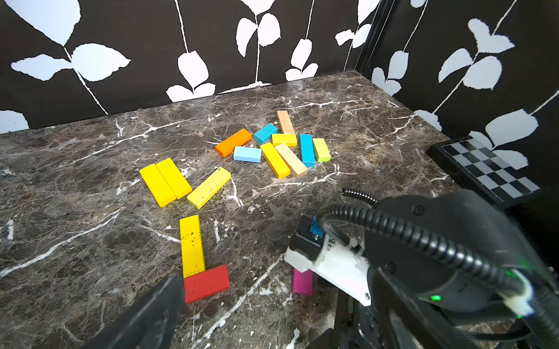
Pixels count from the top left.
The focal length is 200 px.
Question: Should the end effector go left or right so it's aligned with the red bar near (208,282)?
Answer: Left.

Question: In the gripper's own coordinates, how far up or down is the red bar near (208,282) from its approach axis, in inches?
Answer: Shift 6.7 in down.

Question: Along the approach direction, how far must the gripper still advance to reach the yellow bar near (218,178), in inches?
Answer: Still 11.0 in.

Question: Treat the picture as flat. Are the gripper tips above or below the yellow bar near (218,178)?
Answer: The gripper tips appear below the yellow bar near (218,178) in the picture.

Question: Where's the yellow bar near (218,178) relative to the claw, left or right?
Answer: Looks like left.

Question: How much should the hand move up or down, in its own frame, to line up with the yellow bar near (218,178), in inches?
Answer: Move the gripper 4.1 in down.

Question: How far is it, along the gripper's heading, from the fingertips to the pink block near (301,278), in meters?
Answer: 0.130 m from the fingertips.

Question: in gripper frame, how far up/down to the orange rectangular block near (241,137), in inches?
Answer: Go 2.4 in down.

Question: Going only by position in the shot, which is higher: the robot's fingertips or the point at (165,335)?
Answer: In the shot, the robot's fingertips appear higher than the point at (165,335).

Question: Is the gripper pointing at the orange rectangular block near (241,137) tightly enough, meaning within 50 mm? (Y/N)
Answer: N

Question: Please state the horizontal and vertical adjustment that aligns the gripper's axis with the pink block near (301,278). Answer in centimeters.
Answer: Shift 4.1 cm right and 18.0 cm down.

